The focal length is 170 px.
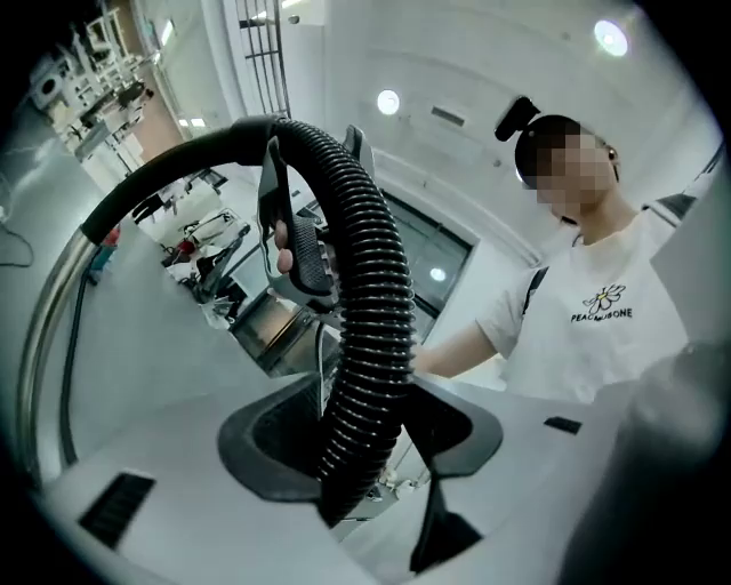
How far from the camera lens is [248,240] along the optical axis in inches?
115.77

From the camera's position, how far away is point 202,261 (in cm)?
221.6

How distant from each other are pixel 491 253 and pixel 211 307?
5473 mm

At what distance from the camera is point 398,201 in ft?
13.41

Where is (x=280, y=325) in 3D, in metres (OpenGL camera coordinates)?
(-1.386, -0.585, -2.715)

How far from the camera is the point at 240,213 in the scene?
3103 mm

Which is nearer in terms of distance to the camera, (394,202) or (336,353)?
(336,353)

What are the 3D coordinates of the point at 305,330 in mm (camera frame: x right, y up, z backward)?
(-945, -666, -2722)

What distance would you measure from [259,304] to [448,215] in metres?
4.29

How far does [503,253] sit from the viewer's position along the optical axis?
3330 millimetres

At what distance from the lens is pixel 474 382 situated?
7.839 feet

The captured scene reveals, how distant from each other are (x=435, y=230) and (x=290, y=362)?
4.08 metres

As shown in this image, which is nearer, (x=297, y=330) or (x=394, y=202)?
(x=297, y=330)

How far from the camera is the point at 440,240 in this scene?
12.277 ft

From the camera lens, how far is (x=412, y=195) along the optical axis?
3.70m

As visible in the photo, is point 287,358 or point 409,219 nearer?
point 287,358

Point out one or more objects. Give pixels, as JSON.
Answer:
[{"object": "hose", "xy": [369, 342]}]

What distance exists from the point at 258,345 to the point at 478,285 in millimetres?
4101
